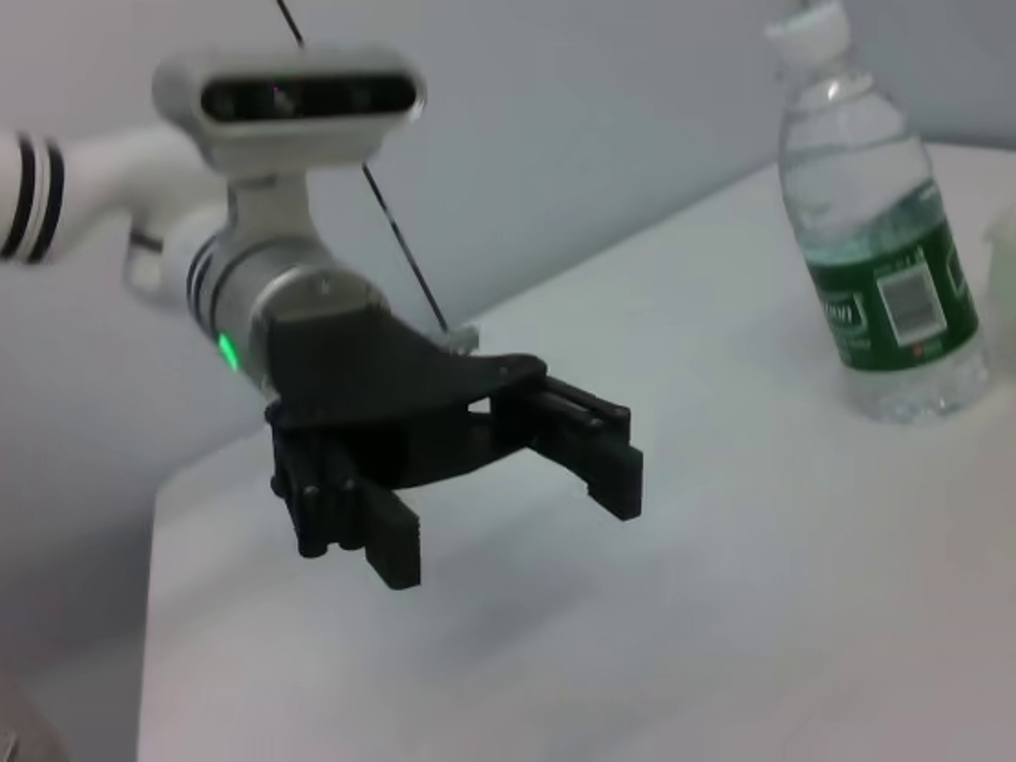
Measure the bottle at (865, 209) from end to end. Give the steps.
True span ≈ 17.7 cm
Endpoints: (801, 15), (935, 417)
Span in the image = √((935 - 801)² + (417 - 15)²) = 424 px
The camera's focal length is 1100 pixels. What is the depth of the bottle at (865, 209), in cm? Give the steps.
Depth = focal length × true span / span in the image = 1100 × 17.7 / 424 = 45.9 cm
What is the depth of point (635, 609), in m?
0.434
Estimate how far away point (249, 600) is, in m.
0.575
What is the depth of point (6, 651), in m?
0.812
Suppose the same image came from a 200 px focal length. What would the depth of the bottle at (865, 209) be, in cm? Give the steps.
Depth = focal length × true span / span in the image = 200 × 17.7 / 424 = 8.3 cm
